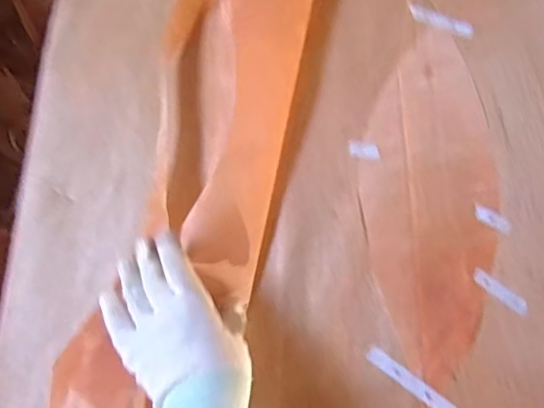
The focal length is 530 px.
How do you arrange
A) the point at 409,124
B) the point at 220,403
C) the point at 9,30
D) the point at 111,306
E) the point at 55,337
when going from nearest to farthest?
the point at 220,403 < the point at 111,306 < the point at 55,337 < the point at 409,124 < the point at 9,30

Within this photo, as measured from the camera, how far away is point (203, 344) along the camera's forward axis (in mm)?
400

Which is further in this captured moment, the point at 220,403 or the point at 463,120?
the point at 463,120

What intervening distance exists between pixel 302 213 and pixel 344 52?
0.192 meters

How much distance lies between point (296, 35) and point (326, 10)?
51 mm

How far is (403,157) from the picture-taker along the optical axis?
0.539 m

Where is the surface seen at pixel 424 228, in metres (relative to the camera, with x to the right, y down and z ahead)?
(0.150, 0.024, 0.512)

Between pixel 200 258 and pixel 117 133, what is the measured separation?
18.0 centimetres

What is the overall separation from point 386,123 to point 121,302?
31.2cm

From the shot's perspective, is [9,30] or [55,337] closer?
[55,337]

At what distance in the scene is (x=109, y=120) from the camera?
57.7cm

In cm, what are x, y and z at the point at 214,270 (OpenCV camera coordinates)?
(-5.1, 5.9, 48.3)

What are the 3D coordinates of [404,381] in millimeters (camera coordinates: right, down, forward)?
(119, 159, 466)

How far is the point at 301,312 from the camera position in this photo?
0.489 metres

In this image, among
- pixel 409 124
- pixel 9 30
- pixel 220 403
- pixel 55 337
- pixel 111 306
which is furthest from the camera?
pixel 9 30

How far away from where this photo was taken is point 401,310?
19.15 inches

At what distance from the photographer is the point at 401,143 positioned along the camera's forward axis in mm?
544

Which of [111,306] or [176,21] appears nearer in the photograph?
[111,306]

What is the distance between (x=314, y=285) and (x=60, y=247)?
0.244 m

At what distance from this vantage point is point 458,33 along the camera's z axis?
59.0cm

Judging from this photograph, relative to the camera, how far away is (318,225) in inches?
20.22

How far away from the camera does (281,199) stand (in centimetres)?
51.9

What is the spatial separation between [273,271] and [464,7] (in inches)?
15.02
